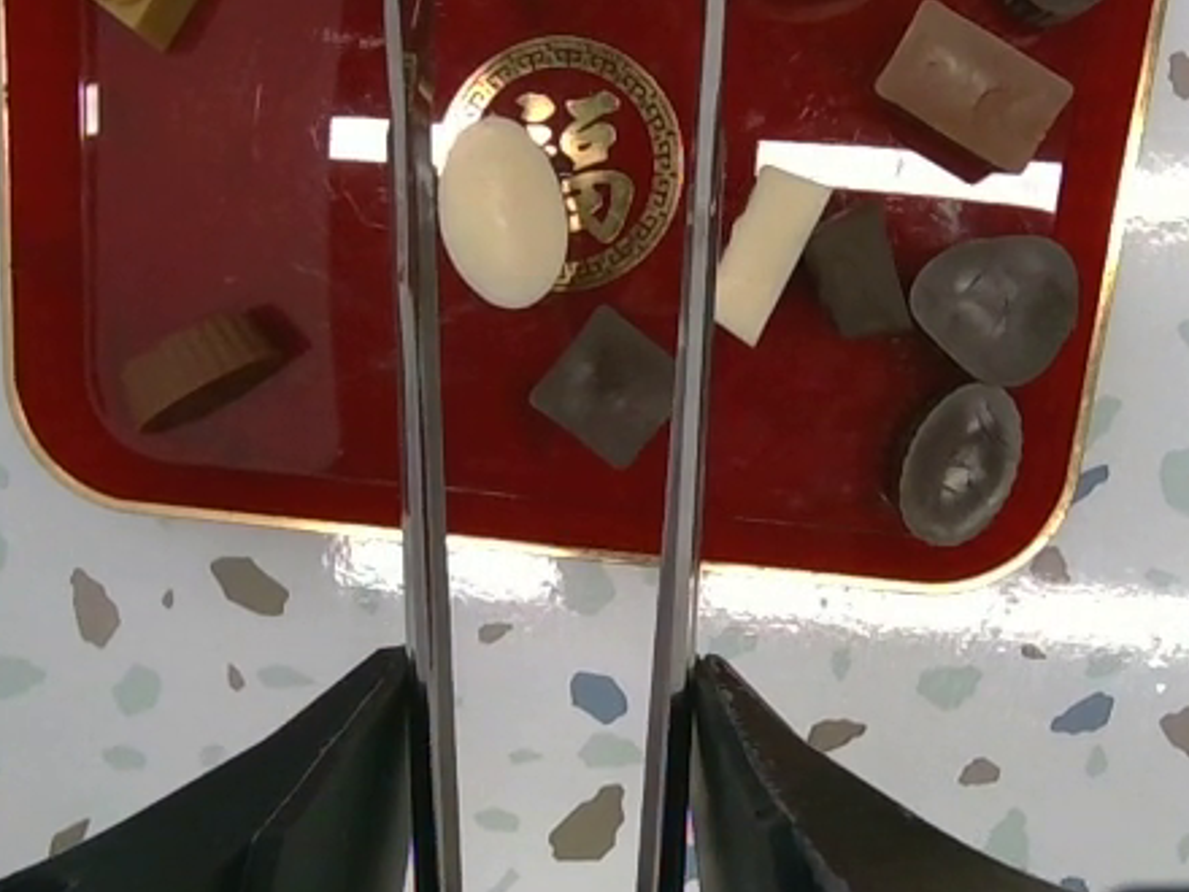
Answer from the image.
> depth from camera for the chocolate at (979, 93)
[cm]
21.2
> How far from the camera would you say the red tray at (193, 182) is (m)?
0.243
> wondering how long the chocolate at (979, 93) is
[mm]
35
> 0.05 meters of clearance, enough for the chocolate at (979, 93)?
Yes.
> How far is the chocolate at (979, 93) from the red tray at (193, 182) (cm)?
17.4
